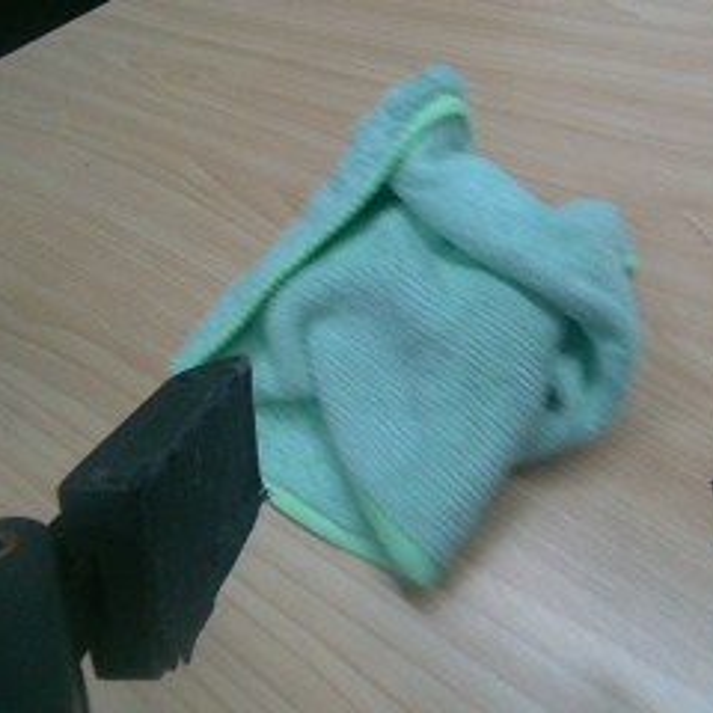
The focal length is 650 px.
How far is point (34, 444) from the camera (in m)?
0.22
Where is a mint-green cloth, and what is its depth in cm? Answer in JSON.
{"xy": [432, 322], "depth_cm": 17.6}
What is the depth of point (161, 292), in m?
0.26
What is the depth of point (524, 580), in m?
0.17
